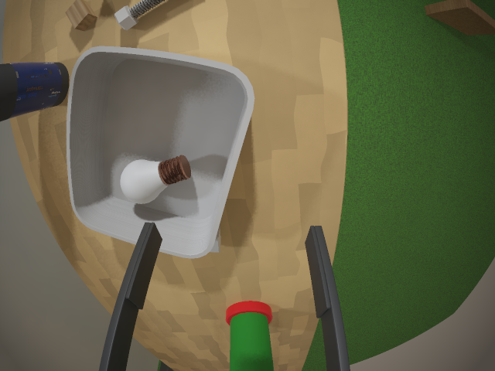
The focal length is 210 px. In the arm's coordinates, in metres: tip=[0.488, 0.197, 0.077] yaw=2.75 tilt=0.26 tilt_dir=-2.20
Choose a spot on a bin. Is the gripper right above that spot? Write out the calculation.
Bin: at (155, 128)
Where the gripper would land: (234, 155)
Offset right in the picture ≈ -0.086 m
Offset up in the picture ≈ 0.035 m
Picture right, in the arm's axes = (cos(yaw), sin(yaw)) = (cos(2.75), sin(2.75)) = (-0.924, 0.382)
Picture up, in the arm's axes = (-sin(yaw), cos(yaw)) = (-0.382, -0.924)
Move = offset right × picture right + offset up × picture up = -0.086 × (-0.924, 0.382) + 0.035 × (-0.382, -0.924) = (0.066, -0.065) m
New position = tip + move = (0.488, 0.197) + (0.066, -0.065) = (0.554, 0.132) m
Length of the move = √(0.066² + (-0.065)²) = 0.093 m
Lined up (within 0.02 m)? 0.093 ≥ 0.02, so no
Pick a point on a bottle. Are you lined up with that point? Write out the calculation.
Bottle: at (37, 90)
Where the gripper would land: (234, 155)
Offset right in the picture ≈ -0.209 m
Offset up in the picture ≈ 0.104 m
Picture right, in the arm's axes = (cos(yaw), sin(yaw)) = (cos(2.75), sin(2.75)) = (-0.924, 0.382)
Picture up, in the arm's axes = (-sin(yaw), cos(yaw)) = (-0.382, -0.924)
Move = offset right × picture right + offset up × picture up = -0.209 × (-0.924, 0.382) + 0.104 × (-0.382, -0.924) = (0.153, -0.176) m
New position = tip + move = (0.488, 0.197) + (0.153, -0.176) = (0.641, 0.021) m
Length of the move = √(0.153² + (-0.176)²) = 0.233 m
Lined up (within 0.02 m)? 0.233 ≥ 0.02, so no
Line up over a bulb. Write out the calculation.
Bulb: at (152, 178)
Where the gripper would land: (234, 155)
Offset right in the picture ≈ -0.080 m
Offset up in the picture ≈ -0.007 m
Picture right, in the arm's axes = (cos(yaw), sin(yaw)) = (cos(2.75), sin(2.75)) = (-0.924, 0.382)
Picture up, in the arm's axes = (-sin(yaw), cos(yaw)) = (-0.382, -0.924)
Move = offset right × picture right + offset up × picture up = -0.080 × (-0.924, 0.382) + (-0.007) × (-0.382, -0.924) = (0.077, -0.024) m
New position = tip + move = (0.488, 0.197) + (0.077, -0.024) = (0.565, 0.173) m
Length of the move = √(0.077² + (-0.024)²) = 0.081 m
Lined up already (within 0.02 m)? 0.081 ≥ 0.02, so no
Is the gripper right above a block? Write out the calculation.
Block: at (82, 15)
Where the gripper would land: (234, 155)
Offset right in the picture ≈ -0.169 m
Offset up in the picture ≈ 0.183 m
Picture right, in the arm's axes = (cos(yaw), sin(yaw)) = (cos(2.75), sin(2.75)) = (-0.924, 0.382)
Picture up, in the arm's axes = (-sin(yaw), cos(yaw)) = (-0.382, -0.924)
Move = offset right × picture right + offset up × picture up = -0.169 × (-0.924, 0.382) + 0.183 × (-0.382, -0.924) = (0.086, -0.234) m
New position = tip + move = (0.488, 0.197) + (0.086, -0.234) = (0.574, -0.037) m
Length of the move = √(0.086² + (-0.234)²) = 0.249 m
Lined up (within 0.02 m)? 0.249 ≥ 0.02, so no
